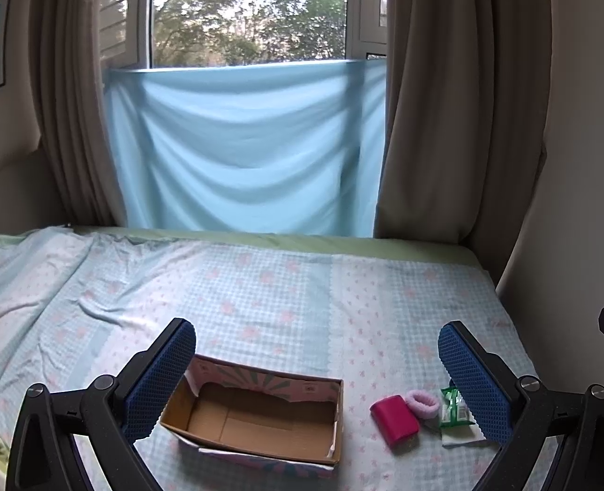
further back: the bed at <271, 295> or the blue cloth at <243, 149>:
the blue cloth
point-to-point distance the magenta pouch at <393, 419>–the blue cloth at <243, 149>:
106.6cm
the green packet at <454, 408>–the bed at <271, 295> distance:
55.7cm
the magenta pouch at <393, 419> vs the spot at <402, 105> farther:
the spot at <402, 105>
